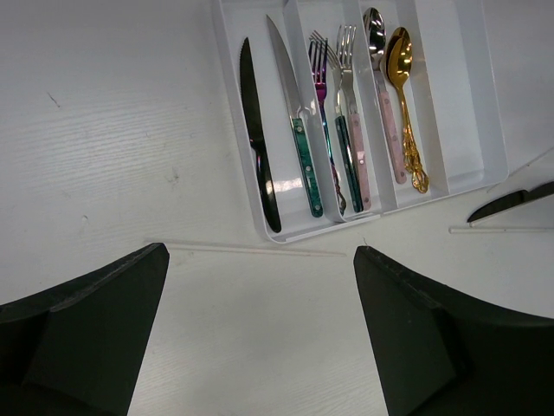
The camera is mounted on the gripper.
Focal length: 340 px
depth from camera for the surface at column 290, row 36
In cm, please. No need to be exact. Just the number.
38

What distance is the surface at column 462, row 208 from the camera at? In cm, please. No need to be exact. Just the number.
47

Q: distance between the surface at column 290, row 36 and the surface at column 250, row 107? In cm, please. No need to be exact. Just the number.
9

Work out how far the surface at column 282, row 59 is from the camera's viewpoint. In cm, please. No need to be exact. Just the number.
38

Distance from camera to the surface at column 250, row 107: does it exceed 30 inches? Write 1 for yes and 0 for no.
0

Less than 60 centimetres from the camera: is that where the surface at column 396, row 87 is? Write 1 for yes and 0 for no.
1

